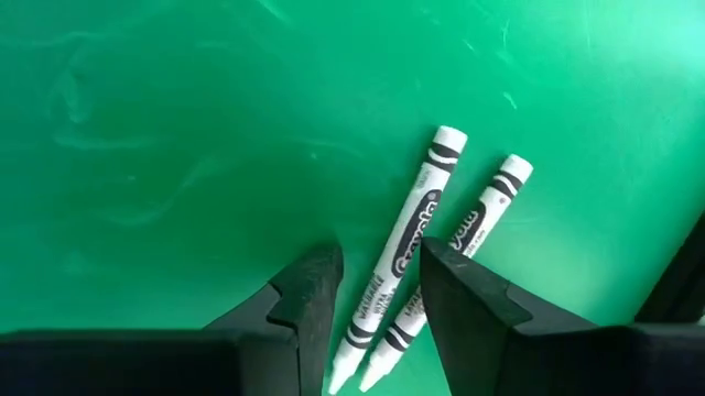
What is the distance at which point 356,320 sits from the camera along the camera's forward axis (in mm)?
114

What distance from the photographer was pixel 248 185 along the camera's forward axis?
98 mm

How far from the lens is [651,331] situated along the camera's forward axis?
37 millimetres

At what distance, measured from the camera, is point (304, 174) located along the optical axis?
10.2cm

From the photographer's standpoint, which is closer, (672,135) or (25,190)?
(25,190)

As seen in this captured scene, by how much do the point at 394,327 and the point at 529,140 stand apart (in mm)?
77

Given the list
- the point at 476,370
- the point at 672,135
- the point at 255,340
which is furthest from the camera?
the point at 672,135

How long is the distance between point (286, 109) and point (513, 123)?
7.4 cm

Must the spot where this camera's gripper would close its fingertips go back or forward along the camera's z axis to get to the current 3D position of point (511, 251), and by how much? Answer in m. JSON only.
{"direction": "forward", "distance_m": 0.022}

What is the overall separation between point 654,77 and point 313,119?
0.13 meters

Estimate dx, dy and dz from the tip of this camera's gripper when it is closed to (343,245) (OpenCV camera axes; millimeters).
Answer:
(-13, -3, 2)

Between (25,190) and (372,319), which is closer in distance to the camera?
(25,190)

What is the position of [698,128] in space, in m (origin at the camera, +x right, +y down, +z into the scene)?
(0.140, -0.027, 0.142)

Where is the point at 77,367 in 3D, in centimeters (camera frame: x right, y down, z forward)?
(-2.6, 1.6, 3.4)

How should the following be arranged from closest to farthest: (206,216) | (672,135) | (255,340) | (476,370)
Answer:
(255,340) < (476,370) < (206,216) < (672,135)

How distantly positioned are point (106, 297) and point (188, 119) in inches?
2.09

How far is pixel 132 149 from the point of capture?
0.09 meters

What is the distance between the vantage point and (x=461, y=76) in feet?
0.35

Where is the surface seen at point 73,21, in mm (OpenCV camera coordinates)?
(-61, -38, 78)

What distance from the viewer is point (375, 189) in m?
0.11

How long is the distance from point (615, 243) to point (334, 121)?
12.8 centimetres

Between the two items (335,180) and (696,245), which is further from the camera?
(696,245)

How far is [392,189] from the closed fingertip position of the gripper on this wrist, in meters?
0.02

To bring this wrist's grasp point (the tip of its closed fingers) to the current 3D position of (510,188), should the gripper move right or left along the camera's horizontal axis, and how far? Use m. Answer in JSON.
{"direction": "right", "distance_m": 0.040}

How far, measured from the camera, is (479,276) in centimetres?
7.8

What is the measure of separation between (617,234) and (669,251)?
35mm

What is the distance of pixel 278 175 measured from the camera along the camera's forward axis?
100 millimetres
